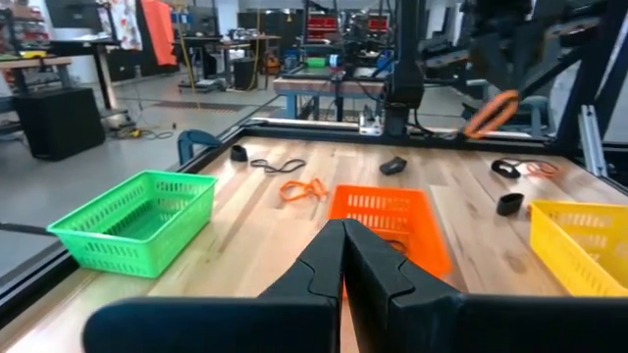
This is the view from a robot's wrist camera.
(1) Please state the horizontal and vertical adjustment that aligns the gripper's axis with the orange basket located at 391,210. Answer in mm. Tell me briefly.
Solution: You'd move 83 mm right and 118 mm down.
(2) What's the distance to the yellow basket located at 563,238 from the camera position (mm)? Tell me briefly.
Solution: Maybe 309 mm.
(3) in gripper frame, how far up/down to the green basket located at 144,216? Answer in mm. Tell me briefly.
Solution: Shift 135 mm down.
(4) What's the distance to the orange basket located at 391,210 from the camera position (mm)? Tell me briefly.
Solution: Maybe 400 mm.
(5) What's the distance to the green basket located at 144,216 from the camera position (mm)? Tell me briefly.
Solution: Maybe 421 mm.
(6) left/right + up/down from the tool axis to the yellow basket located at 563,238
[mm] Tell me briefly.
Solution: 232 mm right and 105 mm down, roughly.
